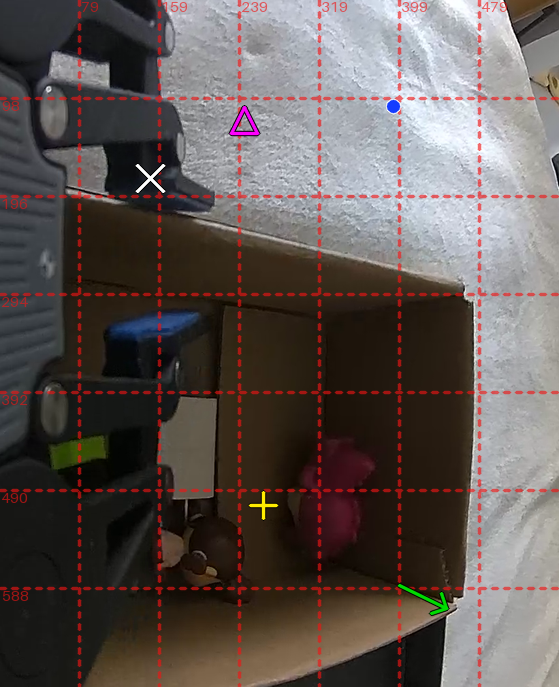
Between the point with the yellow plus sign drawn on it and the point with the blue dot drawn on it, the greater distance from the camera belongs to the point with the blue dot drawn on it.
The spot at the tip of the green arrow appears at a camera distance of 182 millimeters.
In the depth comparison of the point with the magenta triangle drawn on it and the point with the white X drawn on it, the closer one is the point with the white X drawn on it.
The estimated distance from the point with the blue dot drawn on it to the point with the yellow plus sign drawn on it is 301 millimeters.
